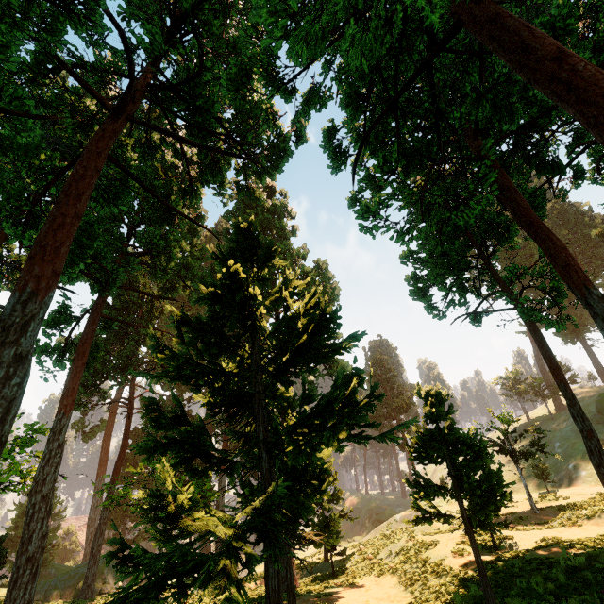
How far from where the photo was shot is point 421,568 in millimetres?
14219

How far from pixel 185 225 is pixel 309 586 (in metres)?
26.3

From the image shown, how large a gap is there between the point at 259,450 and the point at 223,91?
9062 mm

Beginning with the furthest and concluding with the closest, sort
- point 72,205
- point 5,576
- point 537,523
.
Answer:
point 5,576
point 537,523
point 72,205

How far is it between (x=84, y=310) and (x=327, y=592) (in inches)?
896

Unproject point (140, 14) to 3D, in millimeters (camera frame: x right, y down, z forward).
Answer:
(-4983, -8847, 9297)

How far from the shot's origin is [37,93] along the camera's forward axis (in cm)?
1434

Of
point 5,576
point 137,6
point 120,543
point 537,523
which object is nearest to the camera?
point 120,543

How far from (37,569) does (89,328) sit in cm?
1121

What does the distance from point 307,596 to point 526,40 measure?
20.6 m

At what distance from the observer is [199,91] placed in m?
13.2

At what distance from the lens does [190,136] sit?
48.1 ft

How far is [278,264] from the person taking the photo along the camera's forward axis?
10.2 meters

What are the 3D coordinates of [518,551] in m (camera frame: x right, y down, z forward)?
(8.99, 10.36, 12.54)

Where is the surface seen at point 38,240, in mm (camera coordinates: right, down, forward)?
(-6254, -1466, 7160)

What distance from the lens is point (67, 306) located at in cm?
2044

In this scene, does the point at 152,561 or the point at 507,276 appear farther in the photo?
the point at 507,276

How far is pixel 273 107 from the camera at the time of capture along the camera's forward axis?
12586mm

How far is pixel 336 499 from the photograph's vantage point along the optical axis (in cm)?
2630

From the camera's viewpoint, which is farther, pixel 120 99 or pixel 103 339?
pixel 103 339

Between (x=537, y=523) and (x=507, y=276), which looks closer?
(x=507, y=276)

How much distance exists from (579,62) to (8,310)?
10.0 meters

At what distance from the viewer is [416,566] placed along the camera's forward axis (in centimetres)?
1473
